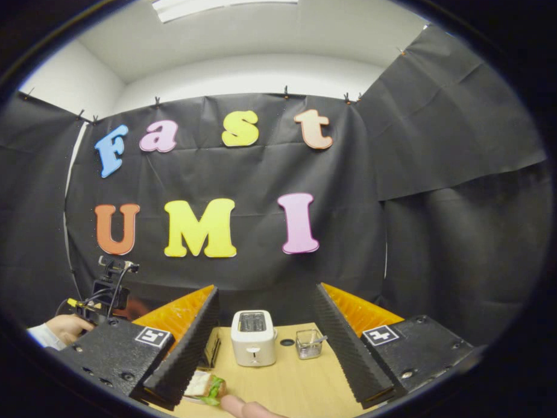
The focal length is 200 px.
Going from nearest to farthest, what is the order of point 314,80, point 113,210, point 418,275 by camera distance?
point 418,275
point 113,210
point 314,80

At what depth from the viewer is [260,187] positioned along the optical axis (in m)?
0.90

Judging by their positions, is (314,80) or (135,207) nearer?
(135,207)

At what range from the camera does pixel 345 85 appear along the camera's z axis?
3.602 ft

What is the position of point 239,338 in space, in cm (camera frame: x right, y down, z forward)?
(-9.8, 40.6, 41.5)

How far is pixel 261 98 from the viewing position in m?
0.98

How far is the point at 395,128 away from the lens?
2.392 ft

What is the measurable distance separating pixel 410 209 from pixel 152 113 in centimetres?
150.8

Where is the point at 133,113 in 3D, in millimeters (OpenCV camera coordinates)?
(-882, -698, 814)

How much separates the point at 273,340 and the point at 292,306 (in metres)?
0.40

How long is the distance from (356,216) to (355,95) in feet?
3.26

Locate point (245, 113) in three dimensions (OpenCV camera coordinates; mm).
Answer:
(-170, -608, 952)

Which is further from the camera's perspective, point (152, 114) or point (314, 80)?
point (314, 80)

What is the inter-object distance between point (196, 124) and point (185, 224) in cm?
61.8

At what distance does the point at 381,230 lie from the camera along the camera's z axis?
0.89 meters

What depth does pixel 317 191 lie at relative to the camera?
0.91m

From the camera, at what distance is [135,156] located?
828 millimetres

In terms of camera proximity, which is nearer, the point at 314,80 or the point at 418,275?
the point at 418,275

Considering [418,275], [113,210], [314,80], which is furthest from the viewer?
[314,80]

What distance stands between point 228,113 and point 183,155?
373 mm

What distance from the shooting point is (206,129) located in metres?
0.91

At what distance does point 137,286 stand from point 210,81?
150.5cm

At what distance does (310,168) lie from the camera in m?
0.94
